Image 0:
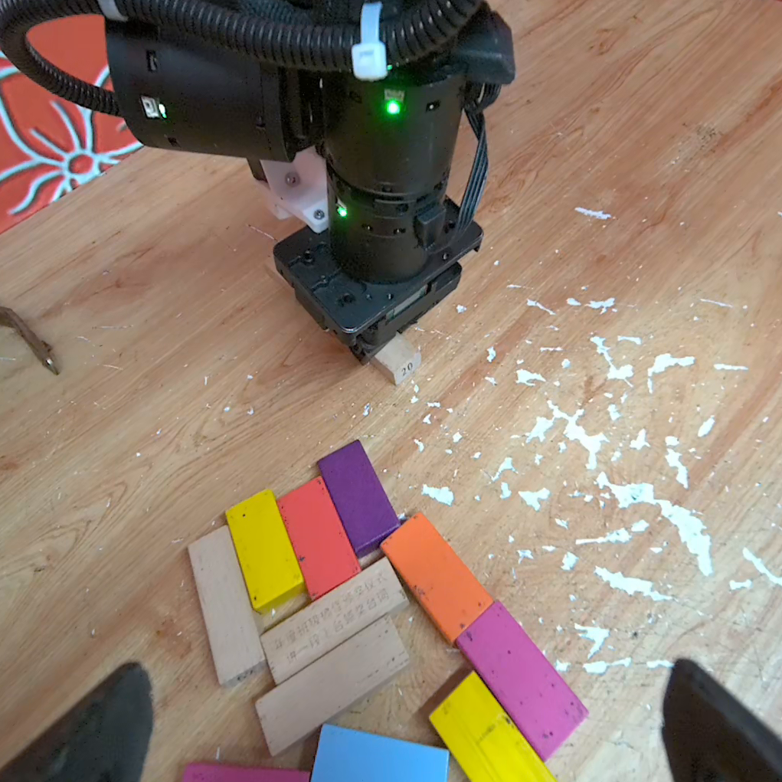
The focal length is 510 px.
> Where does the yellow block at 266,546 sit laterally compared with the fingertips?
7.9cm to the left.
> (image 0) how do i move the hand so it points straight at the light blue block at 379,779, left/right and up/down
1.2cm to the left, then 15.8cm down.
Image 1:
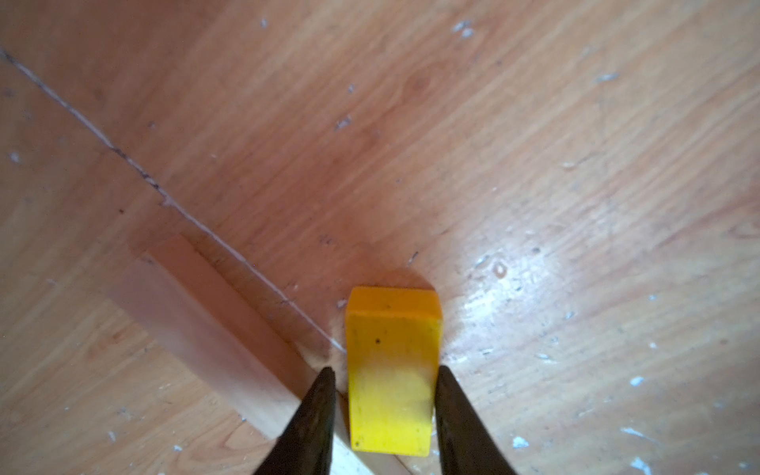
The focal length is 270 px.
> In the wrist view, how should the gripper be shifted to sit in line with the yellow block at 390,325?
0.2cm to the right, then 2.9cm up.
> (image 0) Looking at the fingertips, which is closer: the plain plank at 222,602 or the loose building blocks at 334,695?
The loose building blocks.
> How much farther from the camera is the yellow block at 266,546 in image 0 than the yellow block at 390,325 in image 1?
21.5cm.
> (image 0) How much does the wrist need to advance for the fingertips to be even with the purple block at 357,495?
18.1cm.
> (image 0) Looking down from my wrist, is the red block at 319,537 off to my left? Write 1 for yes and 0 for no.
1
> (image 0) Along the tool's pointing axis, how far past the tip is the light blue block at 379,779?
7.0cm.
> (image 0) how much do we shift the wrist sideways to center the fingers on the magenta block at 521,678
5.4cm to the right.
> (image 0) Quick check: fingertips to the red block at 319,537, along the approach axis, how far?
16.3cm.
